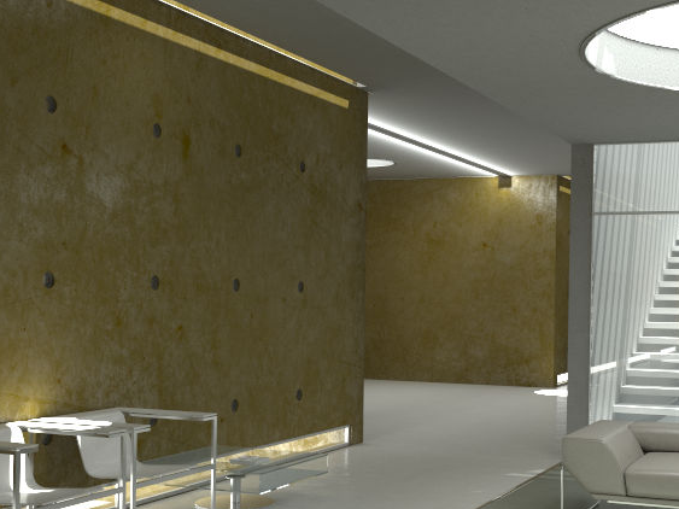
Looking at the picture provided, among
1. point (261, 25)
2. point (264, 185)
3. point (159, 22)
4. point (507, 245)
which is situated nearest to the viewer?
point (159, 22)

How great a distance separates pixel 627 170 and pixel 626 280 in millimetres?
916

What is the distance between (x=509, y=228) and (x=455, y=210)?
958 mm

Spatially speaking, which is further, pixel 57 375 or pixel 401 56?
pixel 401 56

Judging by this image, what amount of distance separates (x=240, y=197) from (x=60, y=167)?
1956mm

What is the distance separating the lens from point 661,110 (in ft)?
23.9

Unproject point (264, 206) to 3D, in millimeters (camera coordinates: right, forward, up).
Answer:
(-577, 8449, 368)

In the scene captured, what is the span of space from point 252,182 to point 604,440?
351cm

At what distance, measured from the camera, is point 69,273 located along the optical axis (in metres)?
6.43

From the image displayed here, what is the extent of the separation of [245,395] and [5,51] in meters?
3.24

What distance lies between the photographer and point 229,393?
7979mm

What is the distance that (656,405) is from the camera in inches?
339

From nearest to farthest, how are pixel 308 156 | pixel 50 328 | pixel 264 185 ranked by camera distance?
pixel 50 328 → pixel 264 185 → pixel 308 156

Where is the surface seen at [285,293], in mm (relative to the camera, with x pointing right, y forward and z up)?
(-435, 8725, -320)

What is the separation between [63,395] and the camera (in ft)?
20.9

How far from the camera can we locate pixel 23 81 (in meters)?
6.13

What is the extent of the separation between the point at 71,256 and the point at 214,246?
4.94 ft

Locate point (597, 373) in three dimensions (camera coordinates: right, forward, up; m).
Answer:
(2.17, 8.84, -1.00)

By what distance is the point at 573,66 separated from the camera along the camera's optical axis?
602 centimetres

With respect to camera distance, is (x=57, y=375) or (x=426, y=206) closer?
(x=57, y=375)

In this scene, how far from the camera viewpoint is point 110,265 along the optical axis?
6.77 metres

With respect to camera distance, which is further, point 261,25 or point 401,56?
point 401,56

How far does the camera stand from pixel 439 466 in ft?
28.4
